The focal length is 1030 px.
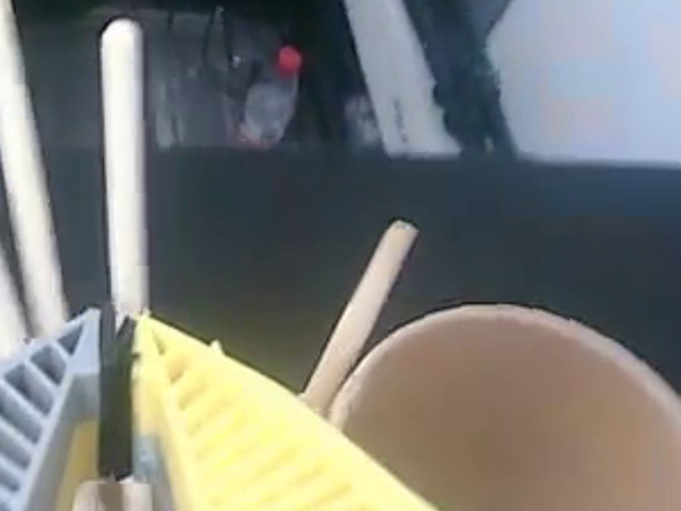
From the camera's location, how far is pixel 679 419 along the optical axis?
207 mm

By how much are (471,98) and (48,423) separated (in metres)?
1.050

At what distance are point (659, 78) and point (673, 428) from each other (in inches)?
29.51

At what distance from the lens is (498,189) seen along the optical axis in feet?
1.535

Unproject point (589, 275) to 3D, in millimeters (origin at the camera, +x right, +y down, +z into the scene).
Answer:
(106, 8, 466)

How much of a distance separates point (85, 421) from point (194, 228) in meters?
0.303

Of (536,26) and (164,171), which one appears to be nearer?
(164,171)

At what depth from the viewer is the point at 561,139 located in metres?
1.038

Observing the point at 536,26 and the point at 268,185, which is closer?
the point at 268,185

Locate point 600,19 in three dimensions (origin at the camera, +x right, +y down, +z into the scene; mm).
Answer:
(235, -215, 957)

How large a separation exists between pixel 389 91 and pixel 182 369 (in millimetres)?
1103

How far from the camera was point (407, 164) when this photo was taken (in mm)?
463

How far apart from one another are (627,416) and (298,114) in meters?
1.100

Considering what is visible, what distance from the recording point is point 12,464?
98 mm

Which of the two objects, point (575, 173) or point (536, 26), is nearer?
point (575, 173)

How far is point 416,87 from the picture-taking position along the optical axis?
3.790ft

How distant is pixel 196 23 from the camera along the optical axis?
1320 mm

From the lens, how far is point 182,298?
402 millimetres

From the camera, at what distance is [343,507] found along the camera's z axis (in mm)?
98

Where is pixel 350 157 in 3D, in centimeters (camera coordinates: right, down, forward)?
(0.5, -4.3, 45.6)

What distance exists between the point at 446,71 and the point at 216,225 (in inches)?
29.60
